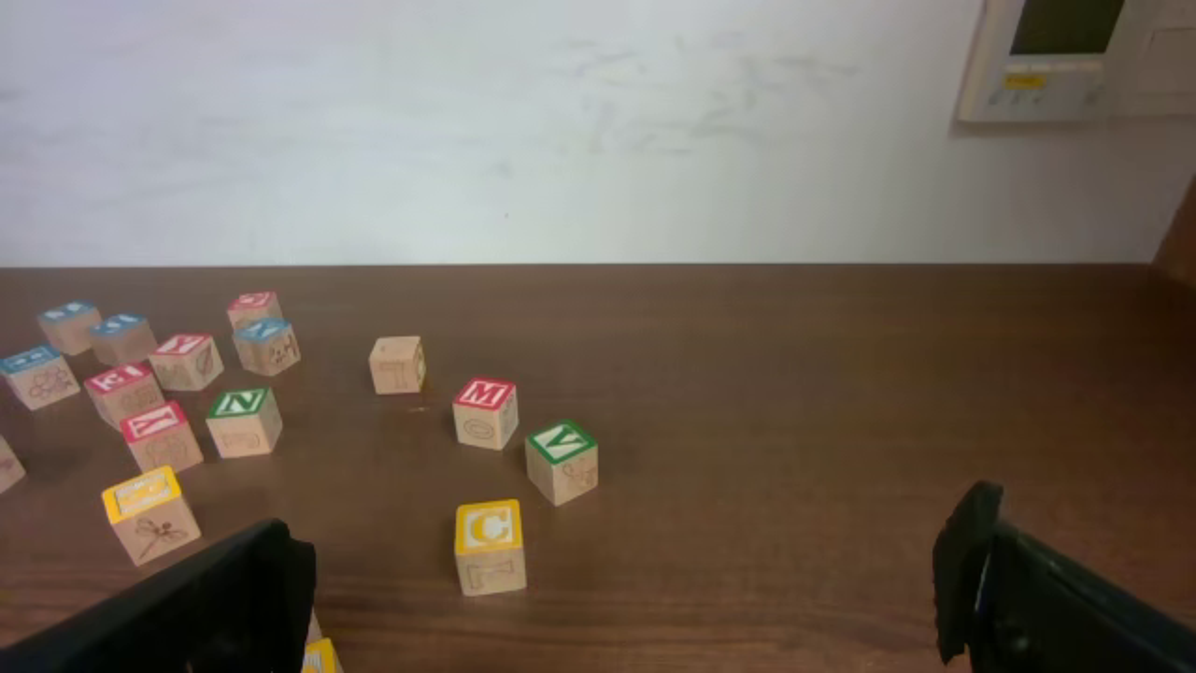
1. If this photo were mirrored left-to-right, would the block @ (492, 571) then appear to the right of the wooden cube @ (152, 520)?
no
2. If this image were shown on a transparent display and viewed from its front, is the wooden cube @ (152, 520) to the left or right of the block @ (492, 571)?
left
